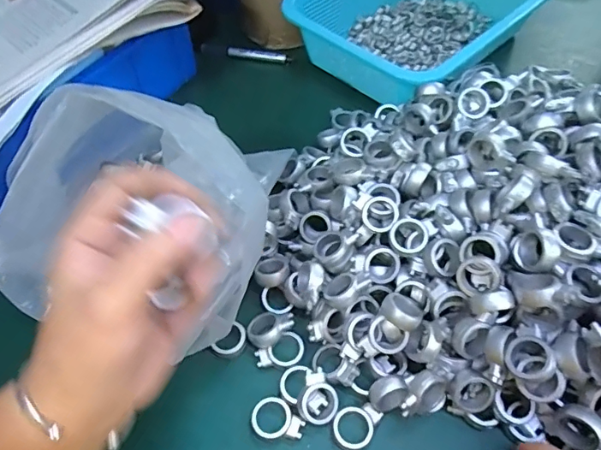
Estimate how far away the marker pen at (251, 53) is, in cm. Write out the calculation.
Edges: (200, 48), (291, 59)
Physical size across the view ≈ 10.5 cm
Size in the image = √((291 − 200)² + (59 − 48)²) = 92 px
Focal length ≈ 480 px
Depth = focal length × physical size / size in the image = 480 × 10.5 / 92 = 54.8 cm
